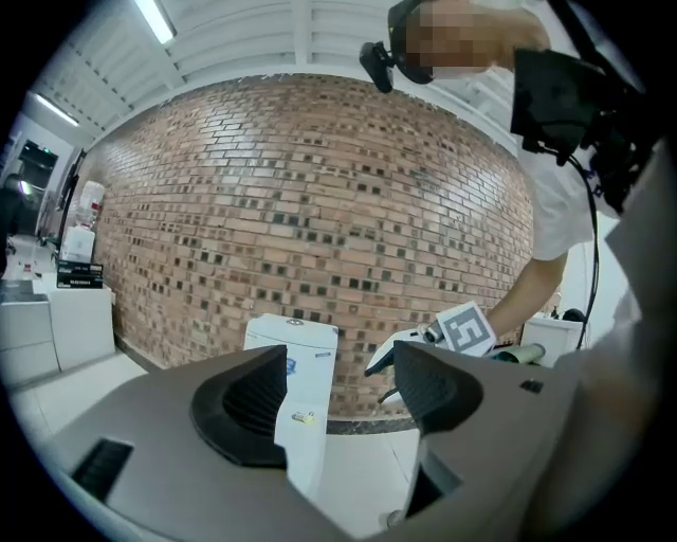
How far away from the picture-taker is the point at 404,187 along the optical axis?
0.799 metres

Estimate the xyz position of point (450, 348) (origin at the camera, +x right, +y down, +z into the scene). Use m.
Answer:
(0.148, 0.113, 0.177)

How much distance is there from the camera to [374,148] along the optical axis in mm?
801

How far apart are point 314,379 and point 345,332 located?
0.885ft

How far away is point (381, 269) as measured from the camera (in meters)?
0.754

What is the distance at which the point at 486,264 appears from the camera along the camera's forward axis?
2.725 feet

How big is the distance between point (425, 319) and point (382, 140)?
1069mm

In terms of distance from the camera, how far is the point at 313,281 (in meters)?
0.719

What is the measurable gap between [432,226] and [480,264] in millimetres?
440

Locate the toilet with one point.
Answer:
[300,423]

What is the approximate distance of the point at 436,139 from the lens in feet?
2.833

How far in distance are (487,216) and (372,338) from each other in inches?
44.19

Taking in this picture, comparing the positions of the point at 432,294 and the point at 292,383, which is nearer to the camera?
the point at 292,383

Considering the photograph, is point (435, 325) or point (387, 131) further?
point (387, 131)

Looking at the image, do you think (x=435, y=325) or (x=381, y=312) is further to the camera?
(x=381, y=312)

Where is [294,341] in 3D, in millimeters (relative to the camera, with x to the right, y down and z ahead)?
(-159, 260, 504)

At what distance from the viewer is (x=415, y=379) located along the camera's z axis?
0.066 metres

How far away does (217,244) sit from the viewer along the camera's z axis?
682 mm
